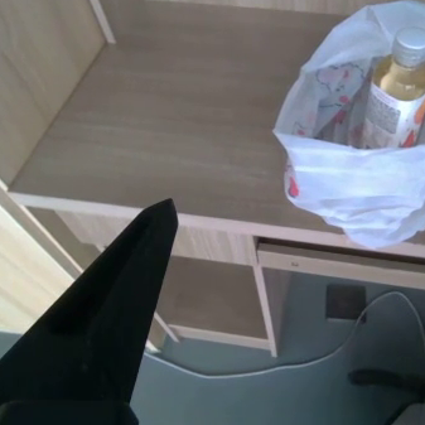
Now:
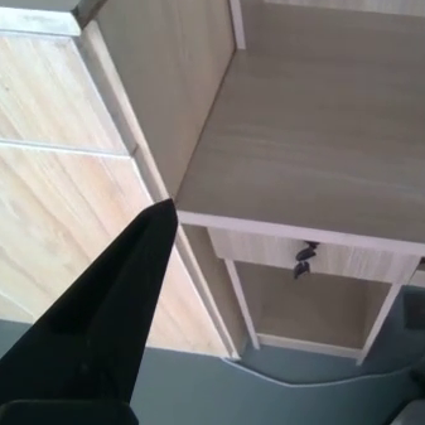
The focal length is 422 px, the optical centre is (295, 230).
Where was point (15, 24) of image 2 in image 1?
out of view
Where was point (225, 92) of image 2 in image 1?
[85, 83]
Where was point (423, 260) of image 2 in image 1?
[259, 239]
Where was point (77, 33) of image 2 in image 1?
out of view
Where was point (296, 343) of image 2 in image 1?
[210, 334]
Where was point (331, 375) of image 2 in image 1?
[247, 365]
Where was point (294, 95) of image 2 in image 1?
[151, 85]
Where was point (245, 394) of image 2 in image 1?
[161, 385]
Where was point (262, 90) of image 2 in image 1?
[122, 81]
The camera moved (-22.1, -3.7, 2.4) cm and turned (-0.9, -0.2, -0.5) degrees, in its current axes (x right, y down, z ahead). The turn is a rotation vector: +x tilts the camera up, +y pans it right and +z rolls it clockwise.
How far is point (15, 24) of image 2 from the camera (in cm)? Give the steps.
In image 1: out of view, so can't triangulate
Depth ≈ 30.4 cm
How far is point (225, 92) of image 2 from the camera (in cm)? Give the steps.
In image 1: (85, 83)
Lens distortion: small
With the camera's turn undone = (85, 83) rotated by (0.9, 0.2, 0.5) degrees = (87, 74)
Disparity in x = 87 - 225 = -138 px
Pixels from centre = 87 - 295 = -208 px
Depth = (focal length * move right - pixels from centre * move ahead) / disparity = (422 * (-22.1) - (-208) * 2.4) / (-138) = (-9326.2 - (-499.2)) / (-138) = -8827 / (-138) = 64.0 cm
